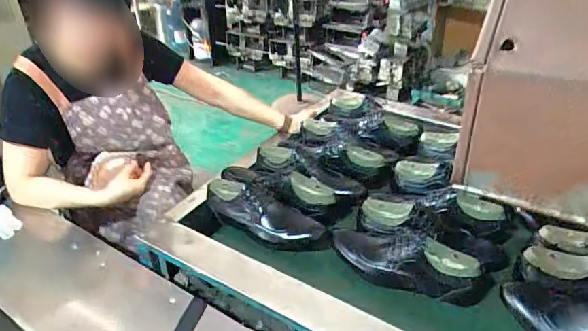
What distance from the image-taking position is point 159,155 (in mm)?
1302

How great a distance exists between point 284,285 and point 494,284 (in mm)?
379

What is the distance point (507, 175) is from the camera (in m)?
0.416

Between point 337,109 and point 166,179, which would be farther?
point 337,109

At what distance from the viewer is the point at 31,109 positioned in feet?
3.653

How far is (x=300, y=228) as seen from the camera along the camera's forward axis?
924 mm

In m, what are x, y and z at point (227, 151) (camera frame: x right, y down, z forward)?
(-0.442, -0.091, 2.787)

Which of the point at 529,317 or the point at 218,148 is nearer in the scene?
the point at 529,317

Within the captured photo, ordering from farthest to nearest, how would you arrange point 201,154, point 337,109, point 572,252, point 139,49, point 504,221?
1. point 201,154
2. point 337,109
3. point 139,49
4. point 504,221
5. point 572,252

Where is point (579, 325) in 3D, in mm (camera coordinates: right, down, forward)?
(465, 260, 687)

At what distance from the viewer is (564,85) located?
368 mm

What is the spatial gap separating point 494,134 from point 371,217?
1.666ft

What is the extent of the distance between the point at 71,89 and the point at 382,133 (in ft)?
2.840

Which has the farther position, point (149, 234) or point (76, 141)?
point (76, 141)

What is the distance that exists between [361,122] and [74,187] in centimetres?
80.9

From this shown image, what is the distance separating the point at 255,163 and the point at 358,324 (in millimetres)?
514

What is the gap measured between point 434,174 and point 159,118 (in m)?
0.781

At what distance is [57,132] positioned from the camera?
3.752 feet

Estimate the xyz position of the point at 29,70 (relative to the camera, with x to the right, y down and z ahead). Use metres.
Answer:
(-0.647, -0.233, 1.026)

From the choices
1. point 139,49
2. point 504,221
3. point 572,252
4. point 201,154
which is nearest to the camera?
point 572,252

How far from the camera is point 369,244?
86.8cm

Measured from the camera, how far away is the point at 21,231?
3.201 feet

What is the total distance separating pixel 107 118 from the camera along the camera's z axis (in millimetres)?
1127
